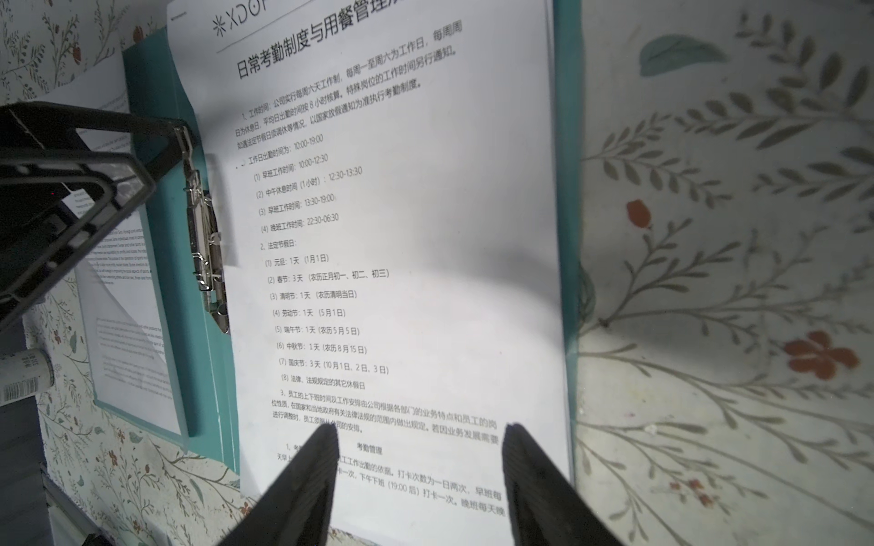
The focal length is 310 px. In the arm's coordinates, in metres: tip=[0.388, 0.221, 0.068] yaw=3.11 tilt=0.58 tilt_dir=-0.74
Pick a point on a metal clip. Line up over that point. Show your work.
Metal clip: at (205, 235)
Spot straight below the gripper: (470, 371)
Offset right in the image: about -0.169 m
Offset up in the image: about 0.058 m
Image right, in the arm's axes = (cos(yaw), sin(yaw)) = (cos(3.11), sin(3.11)) = (-1.000, 0.032)
Image up, in the arm's axes = (-sin(yaw), cos(yaw)) = (-0.032, -1.000)
Move = offset right * image right + offset up * image up = -0.169 * (-1.000, 0.032) + 0.058 * (-0.032, -1.000) = (0.167, -0.063) m
Target = tip + move = (0.388, 0.221) + (0.167, -0.063) = (0.555, 0.158) m
Length of the move = sqrt(0.167^2 + (-0.063)^2) = 0.178 m
Lined up already (within 0.02 m)? 0.178 >= 0.02, so no
